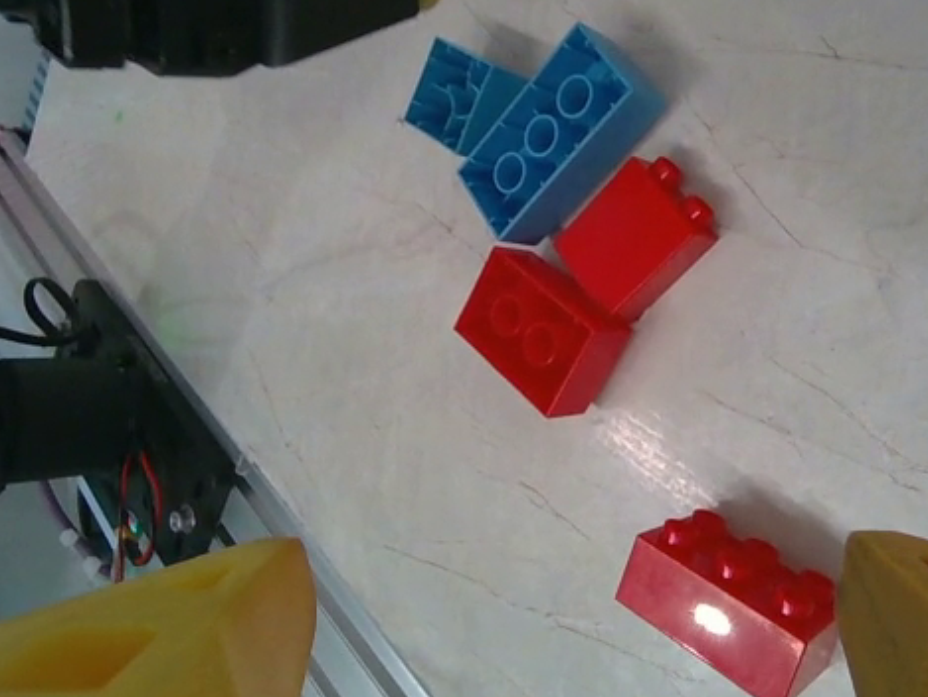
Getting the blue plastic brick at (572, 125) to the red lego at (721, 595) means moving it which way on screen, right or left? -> right
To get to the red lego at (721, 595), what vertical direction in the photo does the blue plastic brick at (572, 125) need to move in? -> down
